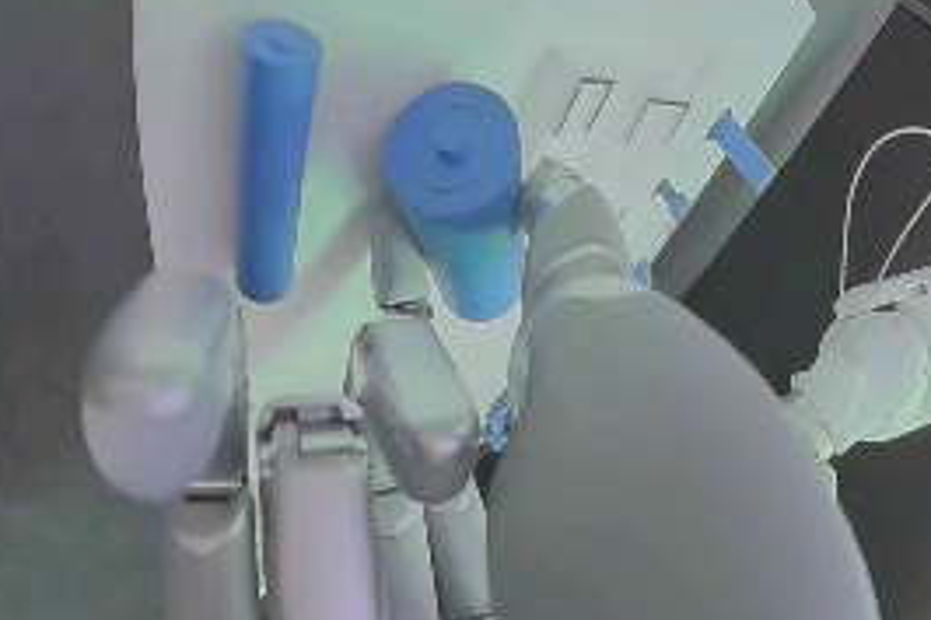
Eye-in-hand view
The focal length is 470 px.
Tell me how long the thin blue rod is, end to end. Use a full sentence. -> The longest visible dimension of the thin blue rod is 0.049 m.
What's the range from the camera to the thin blue rod? Use a full sentence. -> From where the picture was taken, the thin blue rod is about 0.078 m away.
